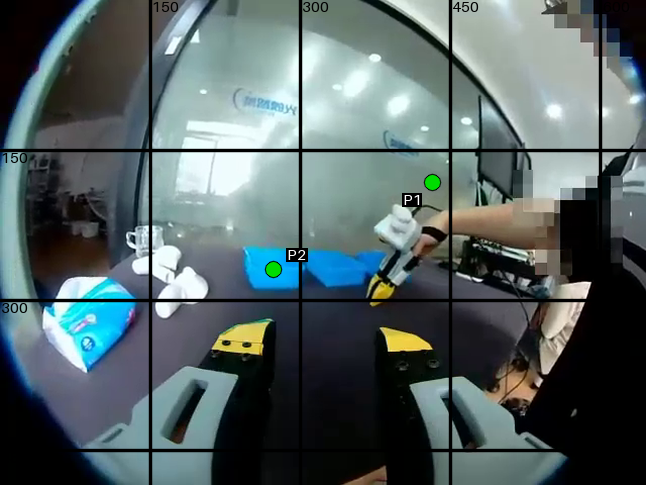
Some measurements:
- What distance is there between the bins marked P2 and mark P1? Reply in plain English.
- Just about 100.7 cm.
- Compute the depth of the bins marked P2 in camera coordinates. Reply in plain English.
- Its depth is about 43.9 cm.
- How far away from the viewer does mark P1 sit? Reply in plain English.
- 106.4 cm from the camera.
